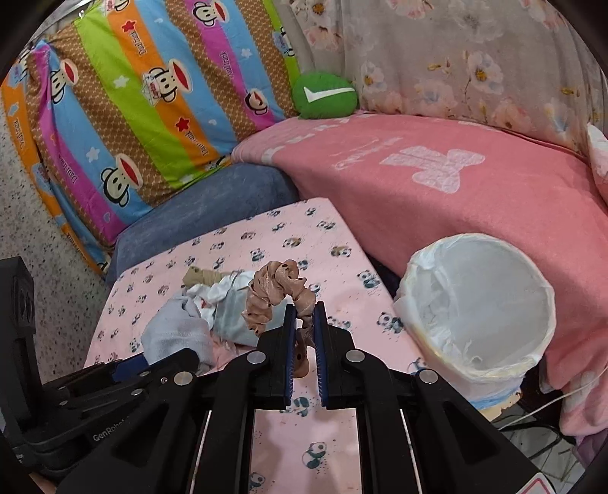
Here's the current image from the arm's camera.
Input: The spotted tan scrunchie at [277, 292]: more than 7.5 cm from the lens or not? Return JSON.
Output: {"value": true}
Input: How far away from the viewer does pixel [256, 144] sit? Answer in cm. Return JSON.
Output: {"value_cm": 94.9}
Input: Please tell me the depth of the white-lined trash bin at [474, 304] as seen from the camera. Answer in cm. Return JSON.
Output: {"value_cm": 37.8}
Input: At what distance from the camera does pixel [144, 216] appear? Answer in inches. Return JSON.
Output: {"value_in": 33.4}
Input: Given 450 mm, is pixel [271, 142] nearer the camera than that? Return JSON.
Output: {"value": false}
